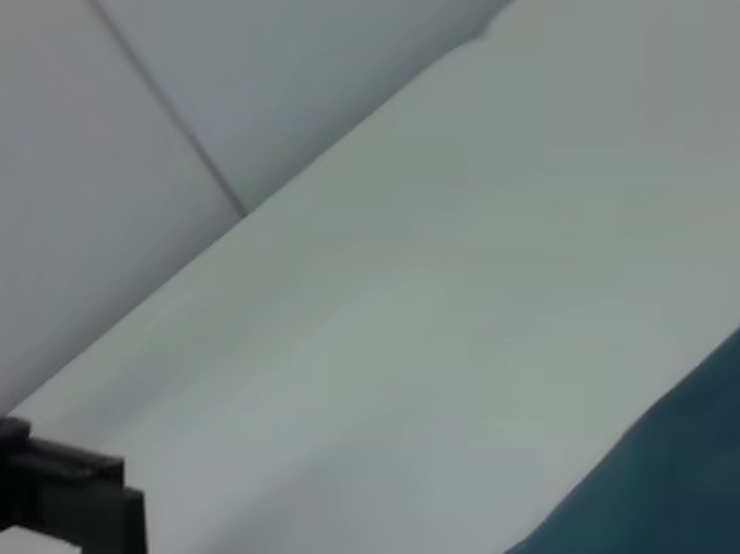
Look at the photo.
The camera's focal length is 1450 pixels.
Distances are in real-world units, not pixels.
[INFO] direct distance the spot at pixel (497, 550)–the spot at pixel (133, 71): 48.2 cm
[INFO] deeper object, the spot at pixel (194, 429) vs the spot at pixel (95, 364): the spot at pixel (95, 364)
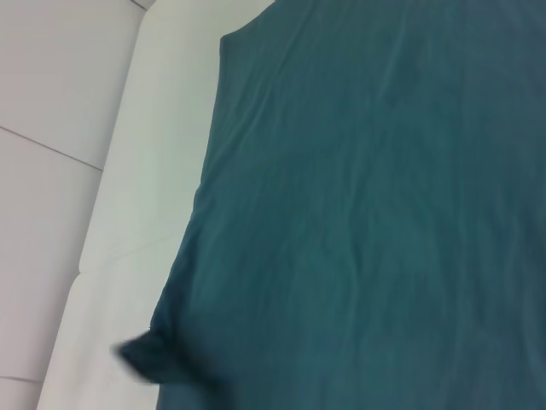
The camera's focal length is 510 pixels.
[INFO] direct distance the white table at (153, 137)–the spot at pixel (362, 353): 56.0 cm
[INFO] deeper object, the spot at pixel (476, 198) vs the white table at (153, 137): the white table at (153, 137)
